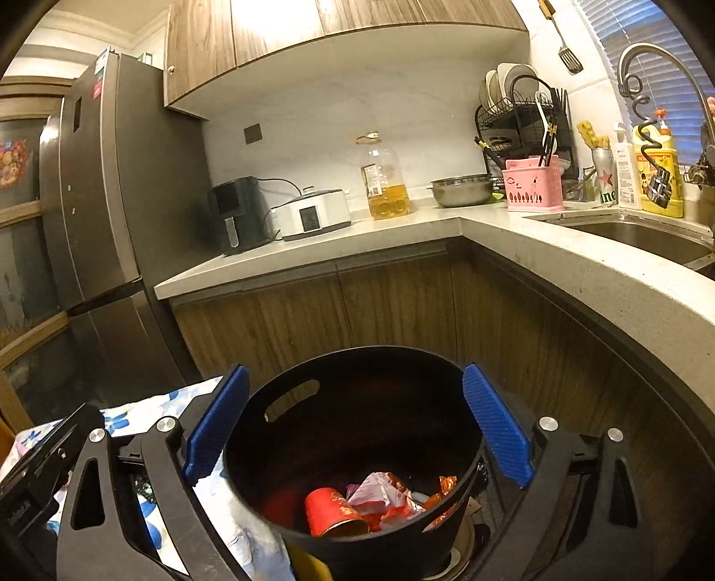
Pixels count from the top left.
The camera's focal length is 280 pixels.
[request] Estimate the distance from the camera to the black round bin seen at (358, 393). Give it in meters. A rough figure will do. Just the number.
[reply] 0.32
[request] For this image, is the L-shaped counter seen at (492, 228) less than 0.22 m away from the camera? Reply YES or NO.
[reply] NO
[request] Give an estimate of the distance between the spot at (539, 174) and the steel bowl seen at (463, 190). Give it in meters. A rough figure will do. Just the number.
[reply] 0.44
